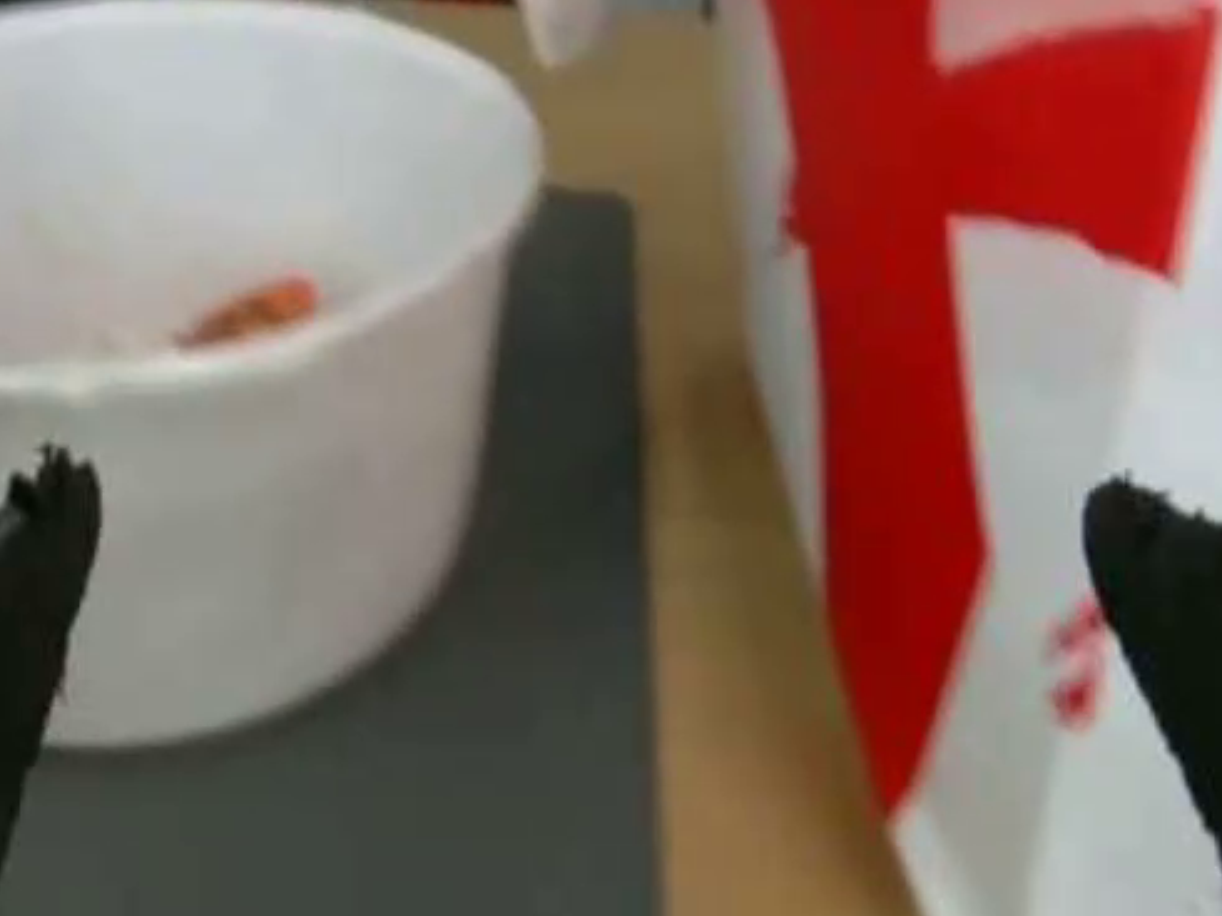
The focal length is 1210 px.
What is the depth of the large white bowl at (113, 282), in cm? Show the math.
Physical size ≈ 22.2 cm
Endpoints: (72, 3), (181, 734)
Apparent size = √((181 − 72)² + (734 − 3)²) = 739 px
Distance = focal length × physical size ÷ apparent size = 1210 × 22.2 ÷ 739 = 36.3 cm
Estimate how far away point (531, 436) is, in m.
0.432
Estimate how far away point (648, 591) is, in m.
0.375
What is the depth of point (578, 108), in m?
0.669
